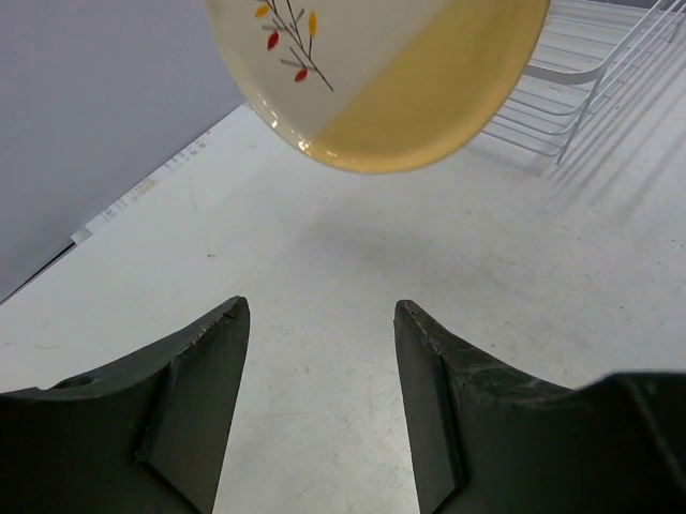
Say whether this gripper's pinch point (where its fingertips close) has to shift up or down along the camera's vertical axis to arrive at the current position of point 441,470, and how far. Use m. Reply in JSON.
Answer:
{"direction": "down", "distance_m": 0.024}

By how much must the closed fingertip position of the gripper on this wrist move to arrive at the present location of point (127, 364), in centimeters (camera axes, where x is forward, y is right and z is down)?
(-6.3, -3.8, 0.5)

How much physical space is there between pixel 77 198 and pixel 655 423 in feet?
2.056

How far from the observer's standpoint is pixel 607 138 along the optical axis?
0.419 m

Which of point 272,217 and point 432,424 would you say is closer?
point 432,424

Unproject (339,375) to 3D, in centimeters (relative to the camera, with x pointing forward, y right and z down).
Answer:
(34.3, 0.4, 9.3)

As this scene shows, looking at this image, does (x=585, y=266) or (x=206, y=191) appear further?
(x=206, y=191)

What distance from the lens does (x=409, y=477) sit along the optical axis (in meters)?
0.288

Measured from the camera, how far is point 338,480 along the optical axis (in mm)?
298

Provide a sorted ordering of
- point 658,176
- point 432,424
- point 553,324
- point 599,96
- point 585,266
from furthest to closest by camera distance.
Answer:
point 599,96, point 658,176, point 585,266, point 553,324, point 432,424

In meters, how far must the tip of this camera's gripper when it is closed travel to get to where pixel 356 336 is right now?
0.217

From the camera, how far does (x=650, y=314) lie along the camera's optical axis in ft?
1.024

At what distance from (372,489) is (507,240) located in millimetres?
237

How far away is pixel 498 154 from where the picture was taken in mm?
441

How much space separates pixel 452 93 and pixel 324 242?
0.717 feet

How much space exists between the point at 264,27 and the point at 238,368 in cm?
24.1

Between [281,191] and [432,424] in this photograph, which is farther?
[281,191]

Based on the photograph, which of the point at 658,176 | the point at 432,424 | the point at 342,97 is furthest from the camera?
the point at 658,176

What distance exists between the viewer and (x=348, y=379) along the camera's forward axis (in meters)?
0.339

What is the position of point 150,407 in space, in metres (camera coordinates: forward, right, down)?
(0.073, -0.032, 0.026)

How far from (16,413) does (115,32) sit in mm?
558

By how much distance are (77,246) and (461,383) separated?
56.4 centimetres

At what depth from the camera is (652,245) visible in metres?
0.343

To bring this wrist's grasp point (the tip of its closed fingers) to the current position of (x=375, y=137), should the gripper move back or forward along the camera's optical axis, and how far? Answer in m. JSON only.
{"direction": "forward", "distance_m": 0.127}

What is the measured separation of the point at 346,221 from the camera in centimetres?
43.8

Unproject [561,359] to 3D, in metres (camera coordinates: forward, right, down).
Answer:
(0.309, 0.167, 0.073)

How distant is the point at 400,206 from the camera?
0.433m
